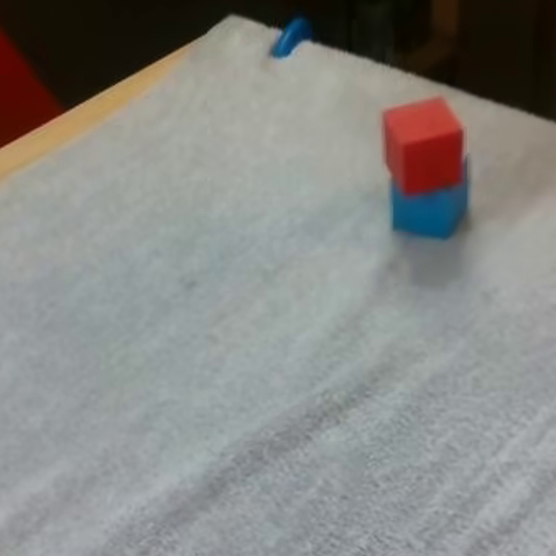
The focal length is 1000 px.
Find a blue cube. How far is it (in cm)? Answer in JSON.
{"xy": [428, 211], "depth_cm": 60.3}
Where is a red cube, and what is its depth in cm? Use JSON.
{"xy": [423, 134], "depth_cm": 58.3}
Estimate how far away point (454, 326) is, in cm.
55.2
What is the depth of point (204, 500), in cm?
47.8
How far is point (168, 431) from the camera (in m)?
0.509
